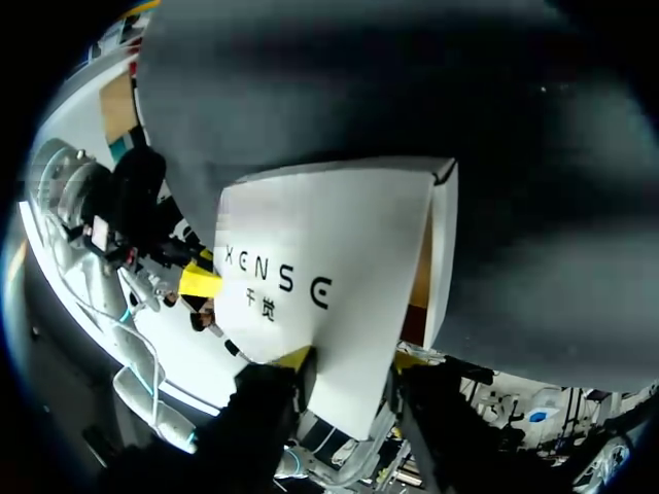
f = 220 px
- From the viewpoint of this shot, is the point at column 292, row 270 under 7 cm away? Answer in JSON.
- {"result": false}
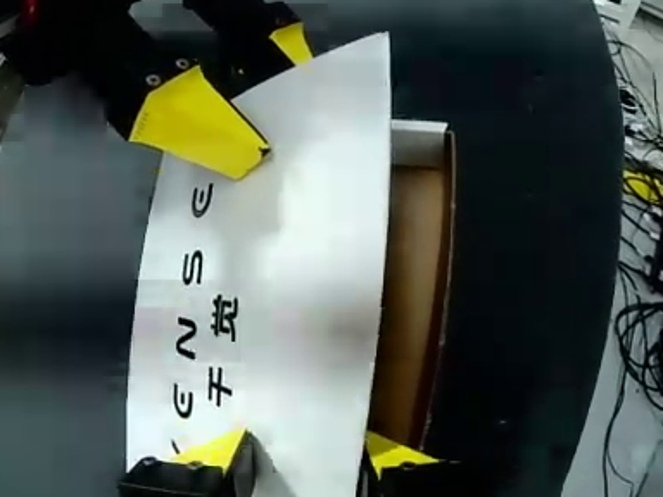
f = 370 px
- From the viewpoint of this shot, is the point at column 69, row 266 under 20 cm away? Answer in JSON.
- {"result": false}
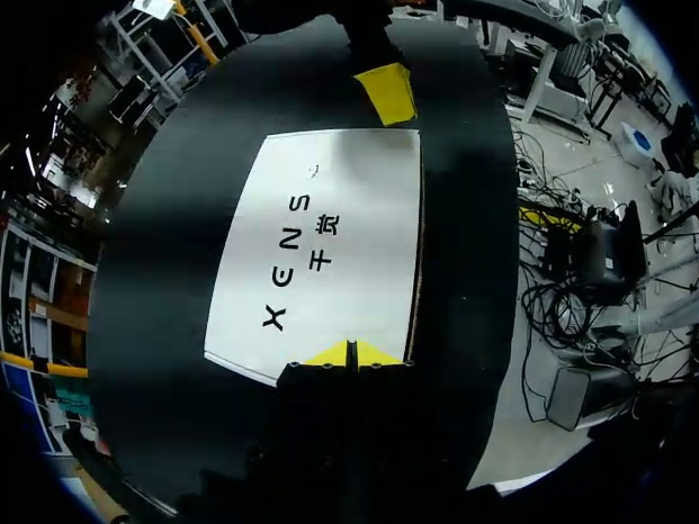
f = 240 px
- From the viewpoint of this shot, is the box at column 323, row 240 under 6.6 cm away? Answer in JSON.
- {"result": false}
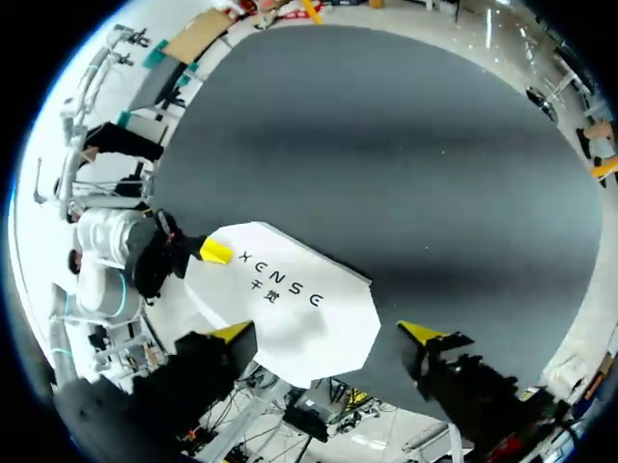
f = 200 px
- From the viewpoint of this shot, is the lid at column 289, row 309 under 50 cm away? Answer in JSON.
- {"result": true}
